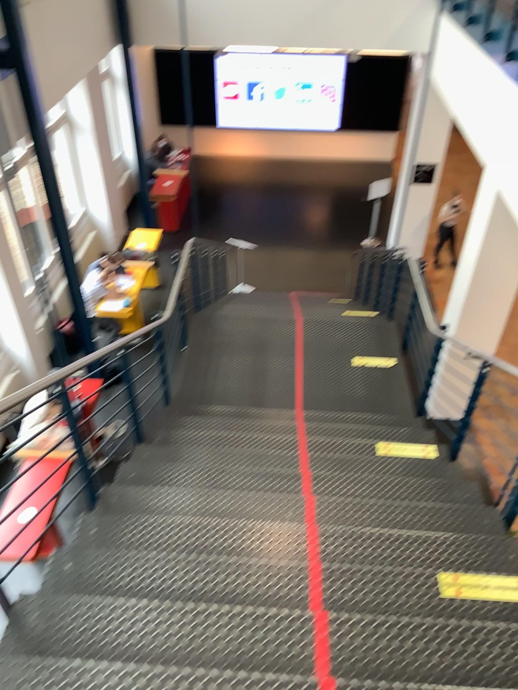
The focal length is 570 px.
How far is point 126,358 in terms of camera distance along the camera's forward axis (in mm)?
3947

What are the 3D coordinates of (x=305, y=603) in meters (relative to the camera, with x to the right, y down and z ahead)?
(0.18, 1.03, 2.19)

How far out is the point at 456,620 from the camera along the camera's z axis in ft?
7.04

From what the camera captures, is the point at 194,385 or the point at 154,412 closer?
the point at 154,412

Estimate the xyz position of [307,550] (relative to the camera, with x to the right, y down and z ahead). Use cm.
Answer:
(17, 72, 193)

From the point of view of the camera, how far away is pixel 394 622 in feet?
6.96

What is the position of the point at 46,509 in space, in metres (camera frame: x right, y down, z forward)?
(-0.94, 0.76, 2.51)

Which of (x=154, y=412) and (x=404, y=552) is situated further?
(x=154, y=412)

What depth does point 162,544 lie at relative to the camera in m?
2.62

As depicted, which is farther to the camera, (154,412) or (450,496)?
(154,412)

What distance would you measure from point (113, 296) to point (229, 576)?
1498mm

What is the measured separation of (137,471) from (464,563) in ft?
6.32

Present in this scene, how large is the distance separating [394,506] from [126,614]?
157cm

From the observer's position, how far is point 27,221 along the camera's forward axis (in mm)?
2432

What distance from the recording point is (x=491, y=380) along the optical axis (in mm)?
3168

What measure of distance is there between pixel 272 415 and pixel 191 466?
1.24 meters

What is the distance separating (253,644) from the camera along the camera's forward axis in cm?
200

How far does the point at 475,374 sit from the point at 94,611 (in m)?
2.41

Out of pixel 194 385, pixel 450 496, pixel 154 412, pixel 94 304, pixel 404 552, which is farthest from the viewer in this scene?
pixel 194 385

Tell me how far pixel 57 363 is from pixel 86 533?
877mm

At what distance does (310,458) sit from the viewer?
383 cm

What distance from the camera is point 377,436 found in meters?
4.30

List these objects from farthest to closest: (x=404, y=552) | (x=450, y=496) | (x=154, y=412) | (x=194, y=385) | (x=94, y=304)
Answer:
(x=194, y=385) > (x=154, y=412) > (x=450, y=496) > (x=94, y=304) > (x=404, y=552)
